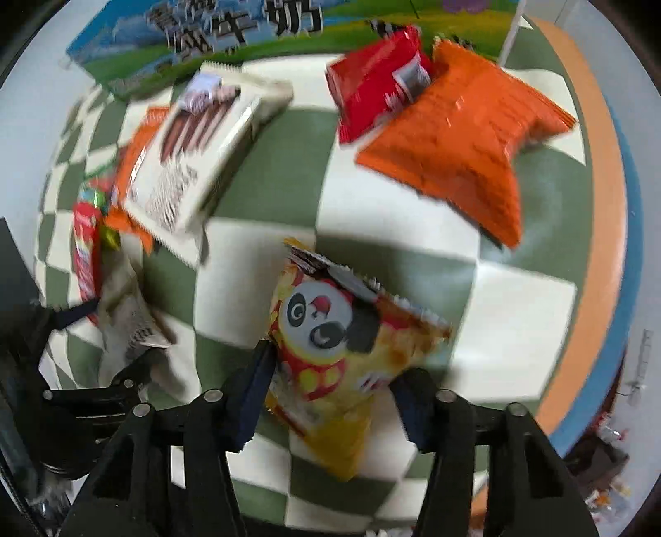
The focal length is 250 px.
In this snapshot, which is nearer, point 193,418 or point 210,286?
point 193,418

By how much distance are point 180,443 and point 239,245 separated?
0.095 metres

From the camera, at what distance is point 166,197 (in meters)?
0.114

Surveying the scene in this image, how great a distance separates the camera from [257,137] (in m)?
0.118

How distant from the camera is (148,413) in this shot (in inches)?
2.36

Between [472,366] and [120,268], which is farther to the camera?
[120,268]

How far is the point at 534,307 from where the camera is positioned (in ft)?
0.301

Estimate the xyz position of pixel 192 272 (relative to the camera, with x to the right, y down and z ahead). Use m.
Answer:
(-0.082, -0.005, 0.137)

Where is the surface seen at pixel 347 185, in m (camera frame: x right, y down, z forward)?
(0.008, -0.043, 0.108)

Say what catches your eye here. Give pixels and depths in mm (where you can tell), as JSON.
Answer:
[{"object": "yellow panda bag", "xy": [330, 330]}, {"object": "white chocolate-stick packet", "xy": [198, 145], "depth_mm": 106}, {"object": "orange bag", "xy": [462, 141]}, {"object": "red packet", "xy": [376, 86]}, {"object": "blue-green milk box", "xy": [231, 36]}]

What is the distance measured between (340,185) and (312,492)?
0.192 m

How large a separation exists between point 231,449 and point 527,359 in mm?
134

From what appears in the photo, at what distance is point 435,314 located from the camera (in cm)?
10.2

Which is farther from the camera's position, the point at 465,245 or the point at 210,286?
the point at 210,286

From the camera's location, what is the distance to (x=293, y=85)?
0.370ft

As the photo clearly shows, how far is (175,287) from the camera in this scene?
14.2cm

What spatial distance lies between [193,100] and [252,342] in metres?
0.144

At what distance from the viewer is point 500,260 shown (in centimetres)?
9.5
